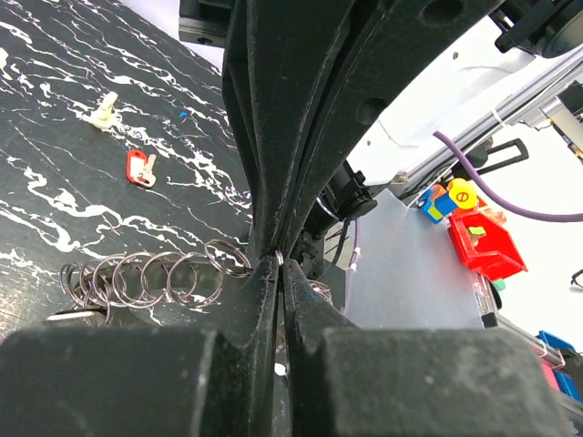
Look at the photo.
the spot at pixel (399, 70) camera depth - 9 centimetres
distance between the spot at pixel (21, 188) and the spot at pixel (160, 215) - 13 centimetres
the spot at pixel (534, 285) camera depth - 221 centimetres
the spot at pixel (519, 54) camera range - 30 centimetres
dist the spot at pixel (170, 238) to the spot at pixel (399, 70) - 35 centimetres
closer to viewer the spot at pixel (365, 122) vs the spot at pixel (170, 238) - the spot at pixel (365, 122)
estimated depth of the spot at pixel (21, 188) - 33 centimetres
